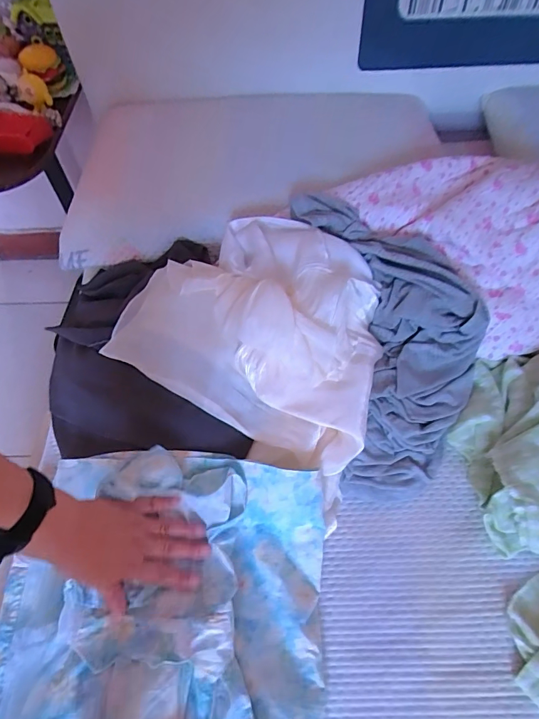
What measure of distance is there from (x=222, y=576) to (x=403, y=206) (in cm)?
56.5

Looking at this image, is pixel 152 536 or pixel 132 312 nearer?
pixel 152 536

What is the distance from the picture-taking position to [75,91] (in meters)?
0.92

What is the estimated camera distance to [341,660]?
1.549 feet

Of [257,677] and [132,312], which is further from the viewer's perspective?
[132,312]

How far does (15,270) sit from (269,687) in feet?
5.24

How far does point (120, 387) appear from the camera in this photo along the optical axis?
1.976 feet

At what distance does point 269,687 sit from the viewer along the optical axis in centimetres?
43.8

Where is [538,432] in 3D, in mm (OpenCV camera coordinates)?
(334, 91, 520)

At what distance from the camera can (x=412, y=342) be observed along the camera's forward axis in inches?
23.28

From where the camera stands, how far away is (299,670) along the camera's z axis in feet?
1.49

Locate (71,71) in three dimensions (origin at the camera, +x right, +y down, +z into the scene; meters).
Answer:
(-0.433, -0.628, 0.913)

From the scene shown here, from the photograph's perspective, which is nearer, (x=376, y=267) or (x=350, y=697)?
(x=350, y=697)

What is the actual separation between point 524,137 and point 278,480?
35.73 inches

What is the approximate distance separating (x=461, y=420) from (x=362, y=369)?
162 millimetres

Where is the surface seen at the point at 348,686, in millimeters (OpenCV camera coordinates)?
(87, 360, 461)

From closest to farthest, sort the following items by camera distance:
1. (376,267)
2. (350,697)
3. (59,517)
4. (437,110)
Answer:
1. (59,517)
2. (350,697)
3. (376,267)
4. (437,110)

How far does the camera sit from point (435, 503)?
0.55 metres

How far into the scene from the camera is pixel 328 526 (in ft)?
1.76

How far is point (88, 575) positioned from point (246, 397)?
0.872 feet

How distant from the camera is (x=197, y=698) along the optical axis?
425mm

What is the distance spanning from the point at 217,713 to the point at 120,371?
0.42m

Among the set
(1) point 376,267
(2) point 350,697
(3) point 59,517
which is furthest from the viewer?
(1) point 376,267
